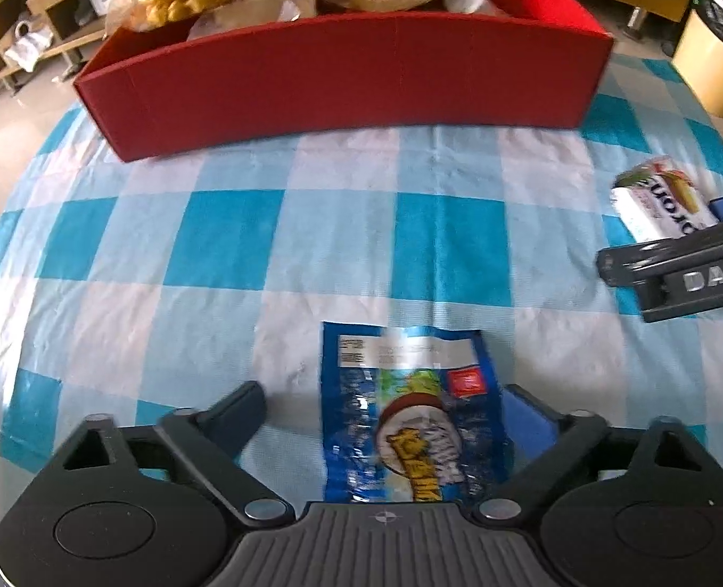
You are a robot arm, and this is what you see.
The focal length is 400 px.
> Which is the closer of the two, the red box at pixel (344,80) or the blue snack packet at pixel (413,420)?
[A] the blue snack packet [B] the red box
A
> How far off is the point at (148,121) from whoever took this picture?
[A] 26.9 centimeters [B] 18.2 centimeters
B
> Looking at this photo, what's the depth of the checked cloth at pixel (227,239)?
[A] 18.4 centimeters [B] 11.2 centimeters [C] 6.8 centimeters [D] 4.2 centimeters
A
> Camera-to-point at (513,552) range?
[A] 4.7 centimeters [B] 3.3 centimeters [C] 6.8 centimeters
A
